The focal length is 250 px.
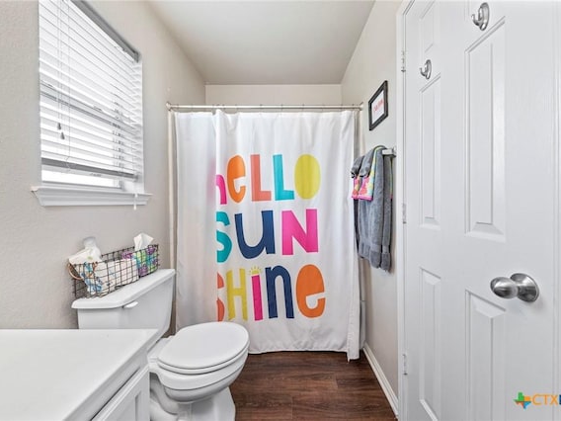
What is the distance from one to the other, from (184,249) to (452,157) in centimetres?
163

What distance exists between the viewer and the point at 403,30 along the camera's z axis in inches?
43.6

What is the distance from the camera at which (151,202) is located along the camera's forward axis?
5.08 ft

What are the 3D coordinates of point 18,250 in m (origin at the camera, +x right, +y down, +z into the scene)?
(-0.83, 0.13, 0.79)

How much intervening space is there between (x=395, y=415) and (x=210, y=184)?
1727 millimetres

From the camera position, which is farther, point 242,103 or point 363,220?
point 242,103

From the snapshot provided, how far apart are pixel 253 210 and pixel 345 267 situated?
77cm

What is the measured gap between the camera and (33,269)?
0.84m

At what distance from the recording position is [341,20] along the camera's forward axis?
5.42ft

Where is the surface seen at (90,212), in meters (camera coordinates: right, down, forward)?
(-0.82, 0.01, 1.07)

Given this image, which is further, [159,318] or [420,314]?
[159,318]

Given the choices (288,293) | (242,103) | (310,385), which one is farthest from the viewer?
(242,103)

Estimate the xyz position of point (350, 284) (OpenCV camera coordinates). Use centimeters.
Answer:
(49, 52, 176)

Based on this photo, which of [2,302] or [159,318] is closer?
[2,302]

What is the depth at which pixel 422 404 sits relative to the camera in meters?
0.99

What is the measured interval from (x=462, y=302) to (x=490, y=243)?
230 mm

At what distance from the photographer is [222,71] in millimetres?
2336

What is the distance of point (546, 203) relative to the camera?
1.65ft

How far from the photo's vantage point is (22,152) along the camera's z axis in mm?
799

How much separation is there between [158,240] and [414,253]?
58.2 inches

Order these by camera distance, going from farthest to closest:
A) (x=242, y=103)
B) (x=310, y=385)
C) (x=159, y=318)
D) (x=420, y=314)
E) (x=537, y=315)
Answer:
(x=242, y=103) > (x=310, y=385) > (x=159, y=318) > (x=420, y=314) > (x=537, y=315)

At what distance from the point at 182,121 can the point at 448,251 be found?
1.73 metres

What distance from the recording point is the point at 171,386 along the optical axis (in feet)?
3.32
